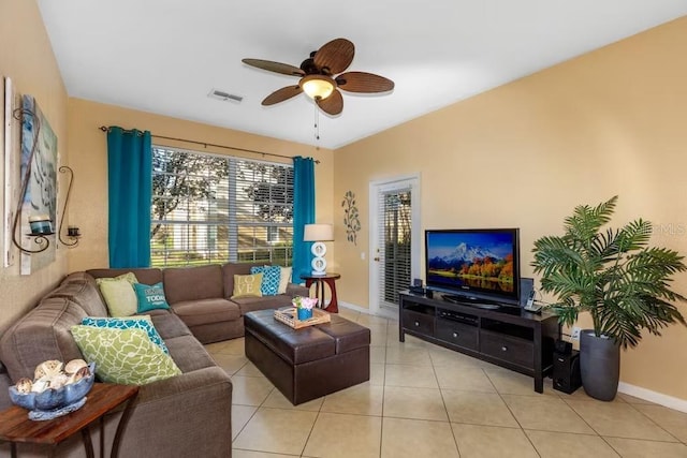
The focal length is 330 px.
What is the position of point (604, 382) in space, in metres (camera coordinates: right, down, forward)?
(1.97, 1.15, 2.51)

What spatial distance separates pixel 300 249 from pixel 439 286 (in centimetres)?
250

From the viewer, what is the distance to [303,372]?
251 centimetres

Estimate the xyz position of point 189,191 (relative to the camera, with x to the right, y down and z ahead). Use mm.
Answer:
(-2167, -529, 4688)

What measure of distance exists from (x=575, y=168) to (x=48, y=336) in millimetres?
3799

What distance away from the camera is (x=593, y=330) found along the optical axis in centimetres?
272

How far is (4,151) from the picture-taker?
5.26 ft

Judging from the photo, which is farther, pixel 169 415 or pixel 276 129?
pixel 276 129

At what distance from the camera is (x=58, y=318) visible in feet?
5.60

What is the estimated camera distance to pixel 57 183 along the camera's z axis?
119 inches

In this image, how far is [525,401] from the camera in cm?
255

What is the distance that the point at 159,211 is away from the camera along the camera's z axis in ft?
14.7

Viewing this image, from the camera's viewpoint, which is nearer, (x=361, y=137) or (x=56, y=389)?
(x=56, y=389)

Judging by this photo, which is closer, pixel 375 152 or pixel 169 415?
pixel 169 415

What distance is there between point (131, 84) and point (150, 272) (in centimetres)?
212

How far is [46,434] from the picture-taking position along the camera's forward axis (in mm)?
1065

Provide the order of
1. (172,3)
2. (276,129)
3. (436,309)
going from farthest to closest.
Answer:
1. (276,129)
2. (436,309)
3. (172,3)

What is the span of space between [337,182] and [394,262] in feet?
6.21

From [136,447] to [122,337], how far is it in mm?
493

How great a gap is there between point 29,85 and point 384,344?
12.3 feet

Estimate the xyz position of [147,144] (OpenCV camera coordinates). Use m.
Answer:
(-2.47, -1.07, 4.20)

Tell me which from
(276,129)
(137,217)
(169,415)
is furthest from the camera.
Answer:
(276,129)

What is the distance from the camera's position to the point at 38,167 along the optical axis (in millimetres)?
2160
